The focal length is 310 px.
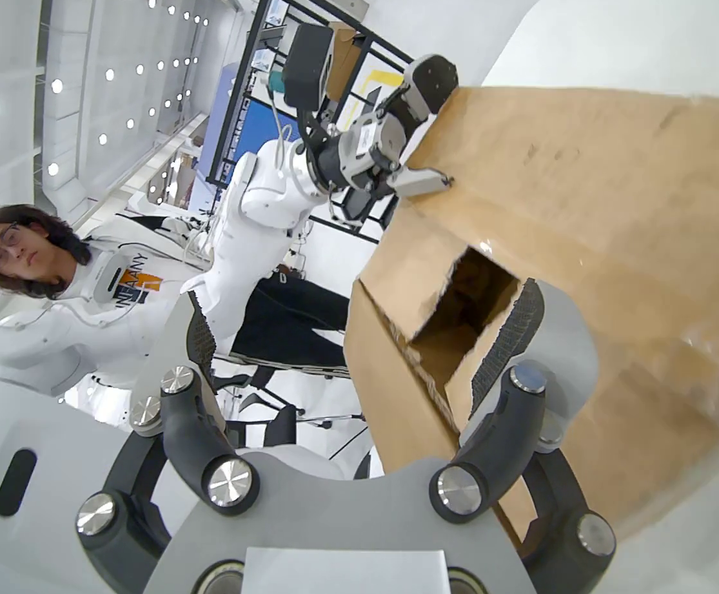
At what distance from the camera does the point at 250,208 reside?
0.407m

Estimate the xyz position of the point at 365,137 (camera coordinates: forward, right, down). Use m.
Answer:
(0.295, 0.003, -0.157)

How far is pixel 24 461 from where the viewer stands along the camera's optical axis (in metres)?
0.320

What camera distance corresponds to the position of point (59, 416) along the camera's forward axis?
373 mm

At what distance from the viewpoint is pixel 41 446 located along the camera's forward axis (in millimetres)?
340

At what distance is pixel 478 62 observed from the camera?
4.742ft

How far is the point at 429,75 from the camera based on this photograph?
28.7 cm

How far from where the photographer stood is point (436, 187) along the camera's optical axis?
291mm

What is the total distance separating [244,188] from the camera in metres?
0.411

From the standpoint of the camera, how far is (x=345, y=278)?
2.373 meters

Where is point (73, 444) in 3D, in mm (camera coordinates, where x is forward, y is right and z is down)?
(363, -347, 180)
